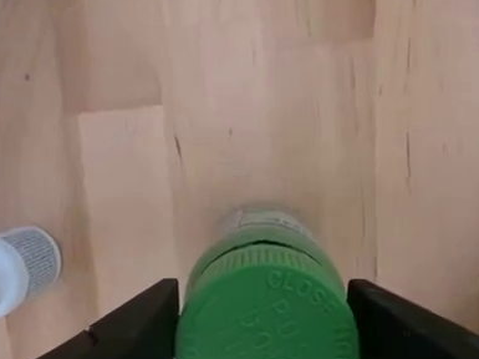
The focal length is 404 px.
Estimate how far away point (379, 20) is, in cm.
16.5
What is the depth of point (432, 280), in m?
0.18
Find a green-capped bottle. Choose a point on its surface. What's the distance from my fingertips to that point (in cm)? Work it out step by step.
Where the fingertips would meet: at (269, 293), depth ≈ 10.9 cm
Green-capped bottle: at (266, 353), depth ≈ 9.0 cm
Ahead = object depth - fingertip depth = 9.0 - 10.9 = -1.9 cm
Right of the fingertips ≈ -0.2 cm
Down from the fingertips ≈ 1.0 cm
Total distance = √(ahead² + right² + down²) = √((-1.9)² + (-0.2)² + 1.0²) = 2.2 cm
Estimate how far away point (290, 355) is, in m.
0.09
